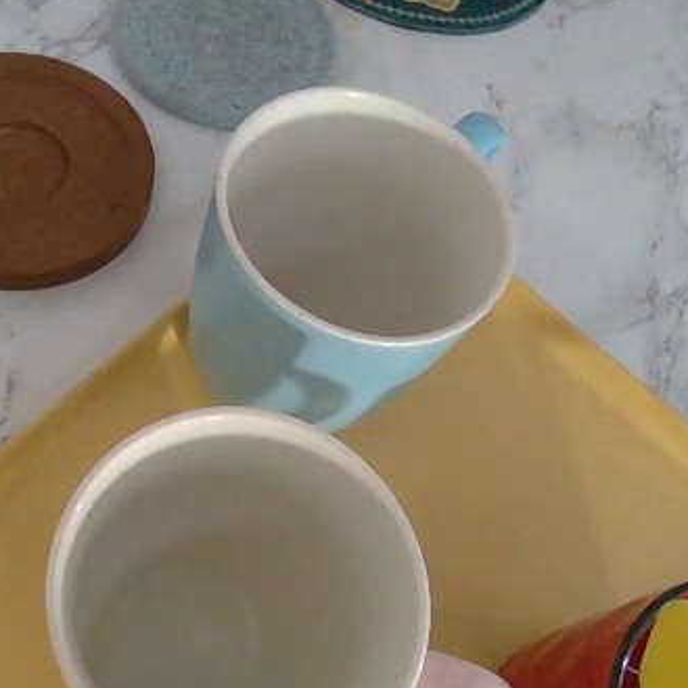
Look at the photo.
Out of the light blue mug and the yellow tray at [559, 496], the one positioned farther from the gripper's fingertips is the yellow tray.
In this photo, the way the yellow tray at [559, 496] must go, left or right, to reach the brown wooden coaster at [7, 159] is left.
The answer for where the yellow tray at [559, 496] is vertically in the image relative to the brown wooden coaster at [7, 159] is down.
